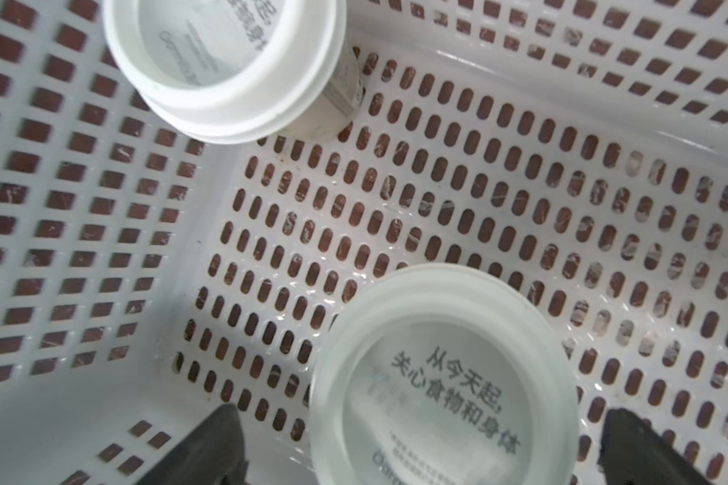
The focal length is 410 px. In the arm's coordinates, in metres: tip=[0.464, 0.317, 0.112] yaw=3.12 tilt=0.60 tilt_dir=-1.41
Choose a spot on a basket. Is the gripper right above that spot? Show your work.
Basket: pixel (683, 45)
Where the gripper would land: (427, 415)
Gap right in the image ≈ 0.080 m
Gap up in the image ≈ 0.102 m
Image right, in the arm's axes = (cos(yaw), sin(yaw)) = (cos(3.12), sin(3.12)) = (-1.000, 0.022)
Image up, in the arm's axes = (-sin(yaw), cos(yaw)) = (-0.022, -1.000)
Move = gap right · image right + gap up · image up = 0.080 · (-1.000, 0.022) + 0.102 · (-0.022, -1.000) = (-0.082, -0.100) m
Goal = tip + move = (0.464, 0.317) + (-0.082, -0.100) = (0.382, 0.217) m
Distance to move = √((-0.082)² + (-0.100)²) = 0.129 m
Lined up (within 0.02 m)? 0.129 ≥ 0.02, so no
